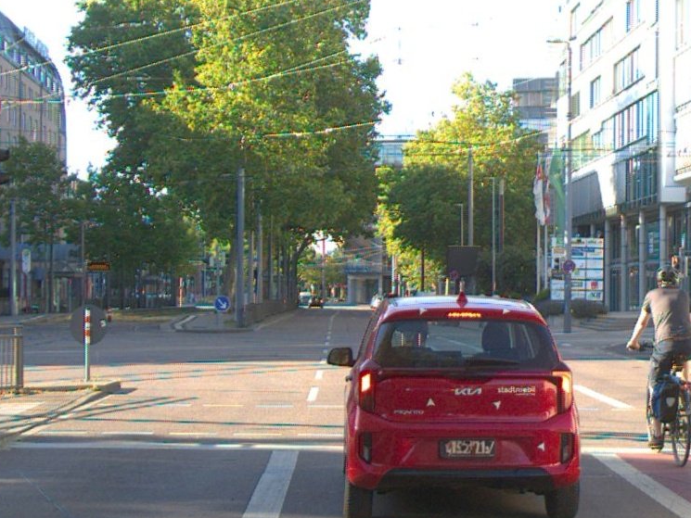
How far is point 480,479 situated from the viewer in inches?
399

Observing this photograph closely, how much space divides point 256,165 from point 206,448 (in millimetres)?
54887

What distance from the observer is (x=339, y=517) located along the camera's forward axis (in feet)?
33.8

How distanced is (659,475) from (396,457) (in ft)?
12.2

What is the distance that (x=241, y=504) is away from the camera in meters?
10.9

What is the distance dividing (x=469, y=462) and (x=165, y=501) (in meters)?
2.50

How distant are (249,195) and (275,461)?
57.3m

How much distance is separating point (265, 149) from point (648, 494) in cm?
5680

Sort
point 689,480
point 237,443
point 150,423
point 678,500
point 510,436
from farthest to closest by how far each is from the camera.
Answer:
point 150,423
point 237,443
point 689,480
point 678,500
point 510,436

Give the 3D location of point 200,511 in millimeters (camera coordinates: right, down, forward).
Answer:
(-995, 1670, 10554)

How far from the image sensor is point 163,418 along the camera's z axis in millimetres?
17916

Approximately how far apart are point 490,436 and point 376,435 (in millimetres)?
764

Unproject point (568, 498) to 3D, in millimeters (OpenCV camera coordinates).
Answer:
(1505, 1550, 10038)

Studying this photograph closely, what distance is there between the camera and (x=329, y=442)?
597 inches

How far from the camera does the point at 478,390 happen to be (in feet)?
32.2

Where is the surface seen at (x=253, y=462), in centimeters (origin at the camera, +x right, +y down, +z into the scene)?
(-80, 172, 1336)

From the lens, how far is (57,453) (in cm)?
1414

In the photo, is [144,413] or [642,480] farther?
[144,413]

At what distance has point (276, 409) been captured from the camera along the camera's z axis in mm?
19510

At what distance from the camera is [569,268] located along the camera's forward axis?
212 feet

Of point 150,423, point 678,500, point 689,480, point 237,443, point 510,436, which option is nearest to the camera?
point 510,436

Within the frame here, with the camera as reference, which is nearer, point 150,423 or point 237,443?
point 237,443

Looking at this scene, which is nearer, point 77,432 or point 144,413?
point 77,432
